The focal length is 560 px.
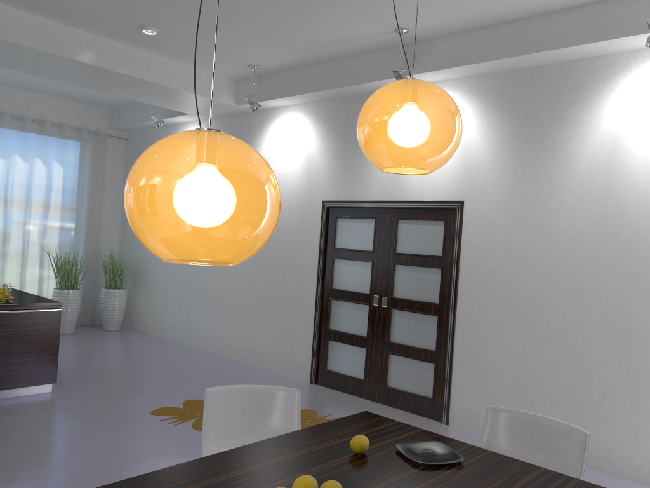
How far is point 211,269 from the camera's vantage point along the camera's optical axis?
767cm

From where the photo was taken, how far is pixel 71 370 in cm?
620

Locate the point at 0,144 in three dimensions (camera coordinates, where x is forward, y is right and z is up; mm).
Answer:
(7944, -4573, 1402)

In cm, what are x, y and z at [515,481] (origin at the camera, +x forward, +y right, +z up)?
(203, 69, -86)

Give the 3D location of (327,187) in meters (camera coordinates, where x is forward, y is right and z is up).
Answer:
(6.30, 0.02, 0.63)

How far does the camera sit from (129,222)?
1.25 metres

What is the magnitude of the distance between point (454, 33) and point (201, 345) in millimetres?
5142

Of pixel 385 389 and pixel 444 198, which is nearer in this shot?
pixel 444 198

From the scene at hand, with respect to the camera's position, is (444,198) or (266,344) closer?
(444,198)

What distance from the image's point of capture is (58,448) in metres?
4.01

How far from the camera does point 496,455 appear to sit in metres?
2.27

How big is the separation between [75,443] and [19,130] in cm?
570

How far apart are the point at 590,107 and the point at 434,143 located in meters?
3.27

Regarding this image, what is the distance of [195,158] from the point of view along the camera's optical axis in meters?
1.17

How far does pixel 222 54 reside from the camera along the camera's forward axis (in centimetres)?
595

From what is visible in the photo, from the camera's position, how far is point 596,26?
4.15m

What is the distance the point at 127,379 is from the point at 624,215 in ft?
16.3

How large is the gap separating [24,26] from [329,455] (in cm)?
493

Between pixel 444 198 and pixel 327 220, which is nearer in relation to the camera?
pixel 444 198

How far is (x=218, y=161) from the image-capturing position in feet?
3.85

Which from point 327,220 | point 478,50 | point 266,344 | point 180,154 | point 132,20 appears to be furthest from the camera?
point 266,344

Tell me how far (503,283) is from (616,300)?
0.90 m

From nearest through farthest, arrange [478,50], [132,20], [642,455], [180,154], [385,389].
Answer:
[180,154] → [642,455] → [478,50] → [132,20] → [385,389]
